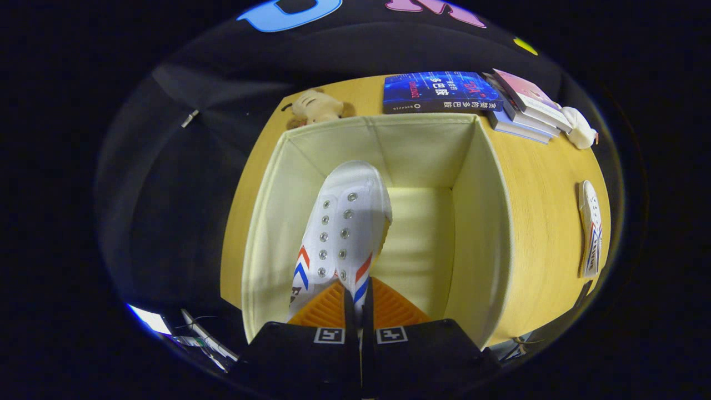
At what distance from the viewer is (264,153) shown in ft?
1.570

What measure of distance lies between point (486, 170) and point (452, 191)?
0.147 meters

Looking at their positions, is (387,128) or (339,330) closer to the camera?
(339,330)

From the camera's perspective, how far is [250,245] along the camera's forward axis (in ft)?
0.442

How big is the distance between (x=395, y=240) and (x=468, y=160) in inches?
6.52

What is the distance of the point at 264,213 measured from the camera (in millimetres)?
149

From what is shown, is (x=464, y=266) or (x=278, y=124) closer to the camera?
(x=464, y=266)

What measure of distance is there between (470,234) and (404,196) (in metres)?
0.140

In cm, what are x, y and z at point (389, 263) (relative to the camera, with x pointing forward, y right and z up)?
(25.7, 4.3, -9.6)

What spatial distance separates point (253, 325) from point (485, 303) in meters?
0.196

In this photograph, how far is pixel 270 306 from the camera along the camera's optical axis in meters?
0.133

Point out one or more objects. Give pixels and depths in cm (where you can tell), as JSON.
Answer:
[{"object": "beige plush toy", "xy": [317, 109], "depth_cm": 34.7}, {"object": "blue book", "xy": [439, 92], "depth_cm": 28.7}, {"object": "open cream fabric storage box", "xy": [483, 223], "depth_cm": 13.5}, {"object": "yellow wooden table", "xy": [547, 223]}]

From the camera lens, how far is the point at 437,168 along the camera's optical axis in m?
0.217

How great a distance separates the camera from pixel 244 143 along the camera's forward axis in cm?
76.3

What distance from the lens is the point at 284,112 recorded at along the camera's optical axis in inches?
21.33

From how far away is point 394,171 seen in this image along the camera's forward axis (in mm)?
245

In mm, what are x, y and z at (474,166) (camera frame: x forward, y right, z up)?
(153, 115, 47)

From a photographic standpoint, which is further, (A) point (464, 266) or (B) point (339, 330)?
(A) point (464, 266)
